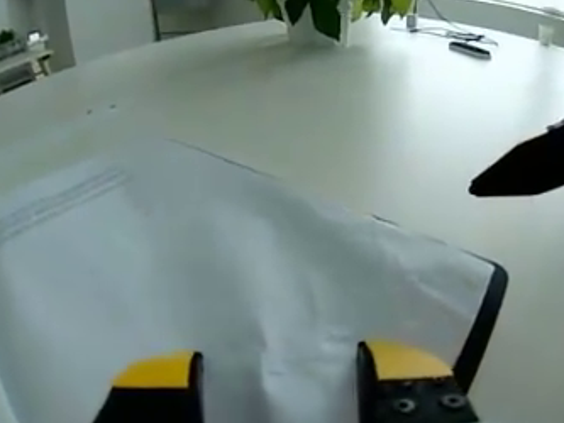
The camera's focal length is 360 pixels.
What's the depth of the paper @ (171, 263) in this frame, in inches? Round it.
6 inches
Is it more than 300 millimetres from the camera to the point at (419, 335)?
nope
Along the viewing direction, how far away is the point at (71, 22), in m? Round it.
2.00 metres
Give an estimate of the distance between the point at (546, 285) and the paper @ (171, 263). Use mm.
193 millimetres
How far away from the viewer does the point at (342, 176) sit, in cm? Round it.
24 centimetres
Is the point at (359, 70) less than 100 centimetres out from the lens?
yep
